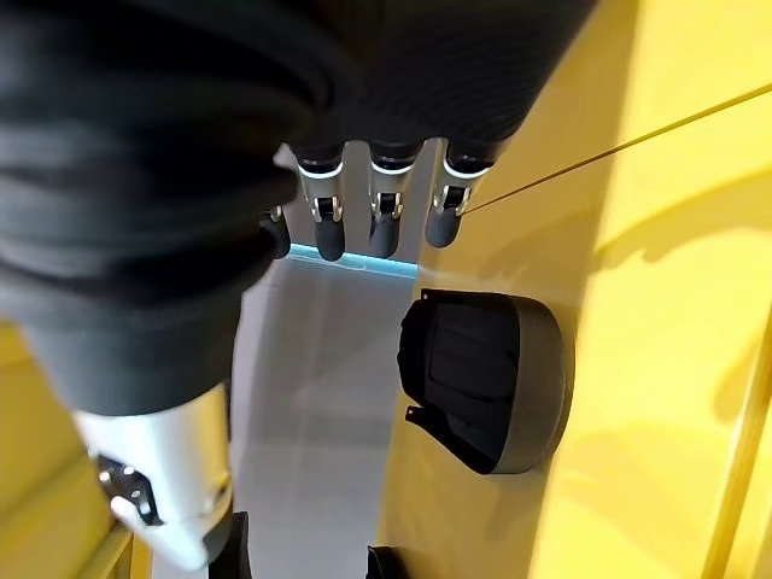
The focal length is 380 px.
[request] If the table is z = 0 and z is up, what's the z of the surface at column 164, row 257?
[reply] ~0.256 m
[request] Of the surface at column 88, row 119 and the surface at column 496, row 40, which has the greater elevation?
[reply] the surface at column 88, row 119
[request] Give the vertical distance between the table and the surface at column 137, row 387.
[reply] ~0.260 m
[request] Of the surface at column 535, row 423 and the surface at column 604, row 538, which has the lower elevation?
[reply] the surface at column 604, row 538
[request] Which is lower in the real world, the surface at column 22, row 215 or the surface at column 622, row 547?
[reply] the surface at column 622, row 547
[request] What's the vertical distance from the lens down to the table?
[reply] ~0.239 m
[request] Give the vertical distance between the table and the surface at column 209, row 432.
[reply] ~0.249 m
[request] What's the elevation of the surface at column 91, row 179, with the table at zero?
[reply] ~0.263 m
